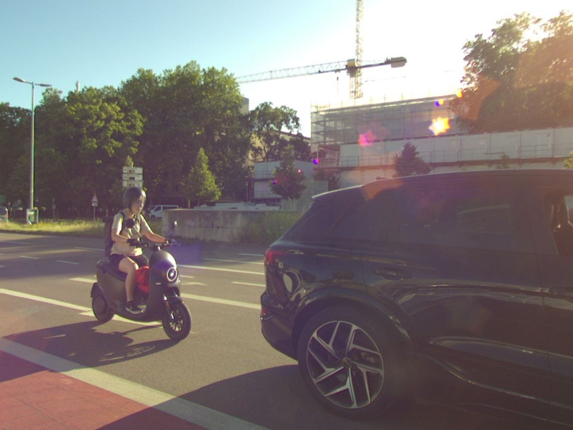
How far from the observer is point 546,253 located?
115 inches

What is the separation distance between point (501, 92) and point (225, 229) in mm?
50494

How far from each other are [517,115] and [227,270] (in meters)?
48.2

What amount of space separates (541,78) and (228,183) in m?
43.9

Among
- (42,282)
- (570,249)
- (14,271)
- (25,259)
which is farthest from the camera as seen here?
(25,259)

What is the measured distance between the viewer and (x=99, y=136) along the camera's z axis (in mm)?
61466

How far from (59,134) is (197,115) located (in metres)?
24.6

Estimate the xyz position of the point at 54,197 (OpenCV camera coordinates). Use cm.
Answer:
(-3168, -234, 6346)

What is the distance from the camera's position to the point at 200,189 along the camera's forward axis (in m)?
39.9

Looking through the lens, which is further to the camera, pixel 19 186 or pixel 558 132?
pixel 19 186

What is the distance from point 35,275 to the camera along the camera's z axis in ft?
33.3

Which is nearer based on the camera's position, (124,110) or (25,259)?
(25,259)

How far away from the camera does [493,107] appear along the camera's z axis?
2281 inches

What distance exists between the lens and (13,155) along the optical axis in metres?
68.9

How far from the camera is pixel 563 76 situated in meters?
50.5

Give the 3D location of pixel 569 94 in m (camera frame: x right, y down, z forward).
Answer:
(28.36, -11.96, 53.71)

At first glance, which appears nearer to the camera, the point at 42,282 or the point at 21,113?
the point at 42,282

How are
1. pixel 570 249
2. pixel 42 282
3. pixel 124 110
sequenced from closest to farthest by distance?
pixel 570 249 < pixel 42 282 < pixel 124 110

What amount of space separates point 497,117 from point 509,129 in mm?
1634

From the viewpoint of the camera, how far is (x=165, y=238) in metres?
5.73

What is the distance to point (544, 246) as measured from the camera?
117 inches

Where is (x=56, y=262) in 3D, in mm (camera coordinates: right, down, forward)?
(-6015, 1231, 12225)

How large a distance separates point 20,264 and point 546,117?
51.9 metres
